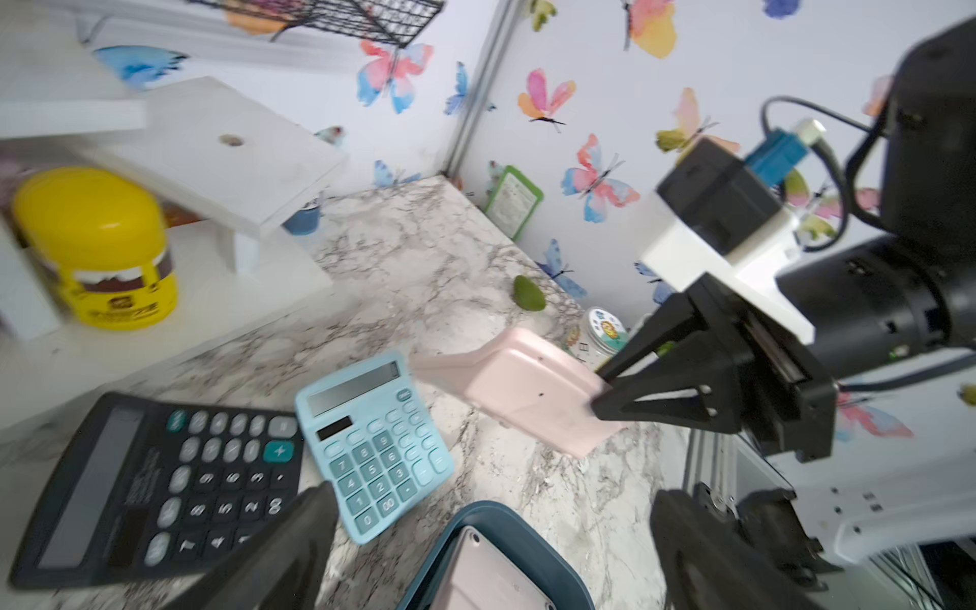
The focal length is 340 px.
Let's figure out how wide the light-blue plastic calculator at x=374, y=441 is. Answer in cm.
11.7 cm
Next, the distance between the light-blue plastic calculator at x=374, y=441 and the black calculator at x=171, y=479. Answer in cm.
15.1 cm
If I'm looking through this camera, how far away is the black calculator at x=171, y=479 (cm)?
25.8 cm
